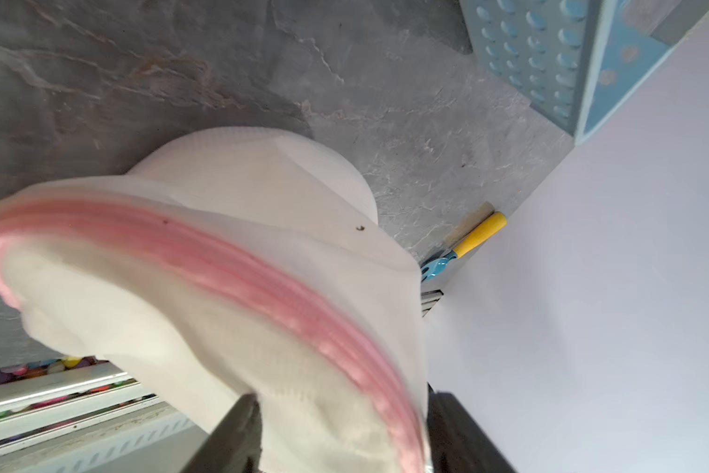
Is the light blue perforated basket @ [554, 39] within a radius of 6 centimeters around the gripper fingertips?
No
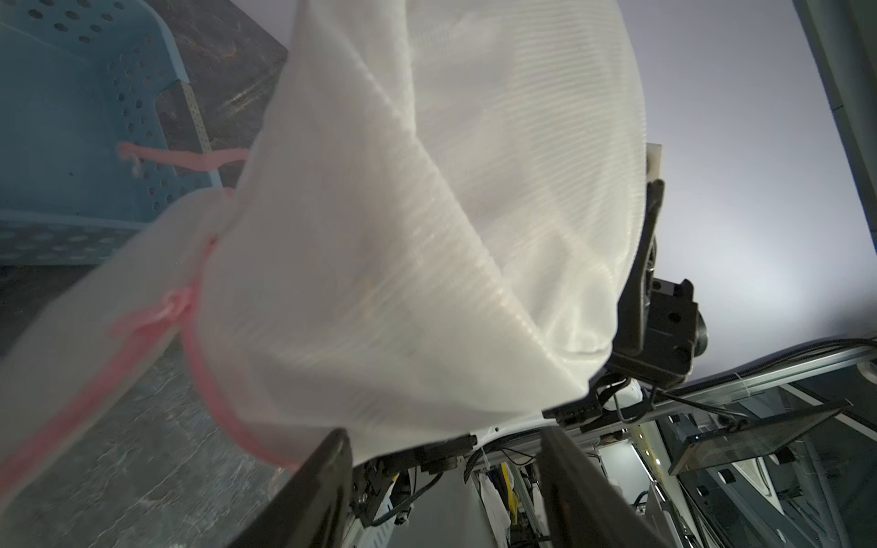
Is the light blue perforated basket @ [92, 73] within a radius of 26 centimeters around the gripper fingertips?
No
